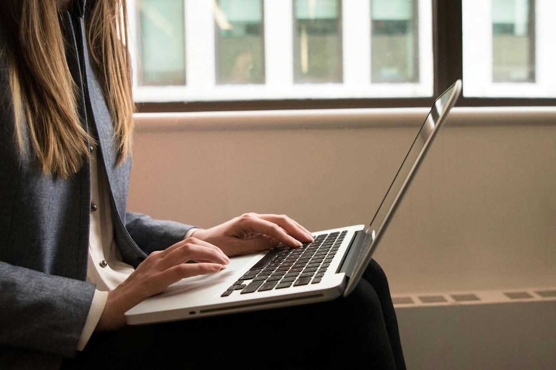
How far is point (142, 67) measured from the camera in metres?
1.47

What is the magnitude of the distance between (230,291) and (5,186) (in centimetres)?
33

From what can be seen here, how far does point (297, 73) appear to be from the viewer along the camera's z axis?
4.83 ft

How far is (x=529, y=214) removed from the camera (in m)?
1.39

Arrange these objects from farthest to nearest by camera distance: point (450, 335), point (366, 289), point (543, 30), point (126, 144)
point (543, 30), point (450, 335), point (126, 144), point (366, 289)

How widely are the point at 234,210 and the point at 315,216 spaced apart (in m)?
0.23

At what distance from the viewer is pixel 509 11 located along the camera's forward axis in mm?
1494

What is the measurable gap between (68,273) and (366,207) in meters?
0.89

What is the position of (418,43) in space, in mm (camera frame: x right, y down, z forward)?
(439, -443, 1485)

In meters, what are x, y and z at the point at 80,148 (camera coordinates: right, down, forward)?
(-0.29, -0.05, 0.70)

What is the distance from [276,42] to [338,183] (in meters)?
0.48

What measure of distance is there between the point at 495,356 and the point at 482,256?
0.28 metres

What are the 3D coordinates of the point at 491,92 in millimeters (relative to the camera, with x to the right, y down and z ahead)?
(663, -287, 1472)

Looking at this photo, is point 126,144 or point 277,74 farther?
point 277,74

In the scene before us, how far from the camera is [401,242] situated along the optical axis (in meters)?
1.37

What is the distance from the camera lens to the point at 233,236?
87 cm

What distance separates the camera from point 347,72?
148 cm

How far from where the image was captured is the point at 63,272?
2.19 feet

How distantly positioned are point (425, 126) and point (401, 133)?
1.74 ft

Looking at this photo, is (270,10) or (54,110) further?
(270,10)

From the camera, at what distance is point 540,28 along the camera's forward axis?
151 cm

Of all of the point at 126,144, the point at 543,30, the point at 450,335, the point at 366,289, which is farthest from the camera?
the point at 543,30

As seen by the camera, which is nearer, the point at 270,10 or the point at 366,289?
the point at 366,289
